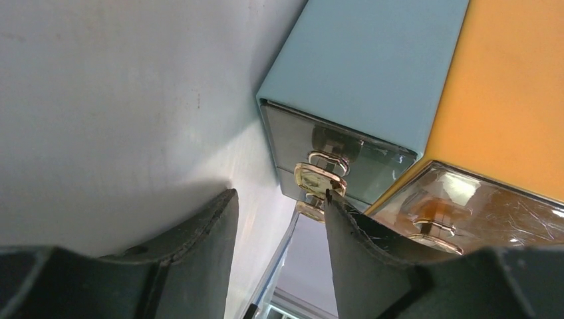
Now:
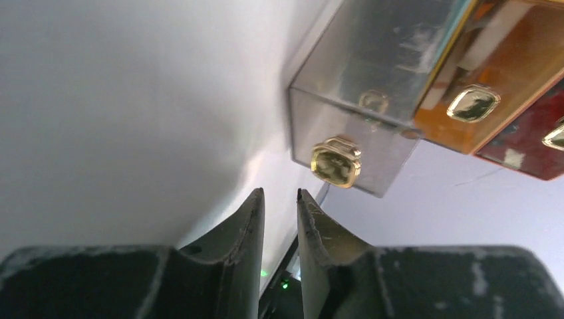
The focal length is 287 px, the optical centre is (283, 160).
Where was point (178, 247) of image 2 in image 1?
on the gripper
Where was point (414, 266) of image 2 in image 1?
on the gripper
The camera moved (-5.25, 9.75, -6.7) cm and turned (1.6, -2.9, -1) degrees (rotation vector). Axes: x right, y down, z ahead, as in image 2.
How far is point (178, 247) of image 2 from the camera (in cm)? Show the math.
In image 1: it moves with the camera, so can't triangulate
Estimated depth ≈ 10.3 cm
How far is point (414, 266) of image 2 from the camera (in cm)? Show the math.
In image 1: it moves with the camera, so can't triangulate
Estimated depth ≈ 3.3 cm
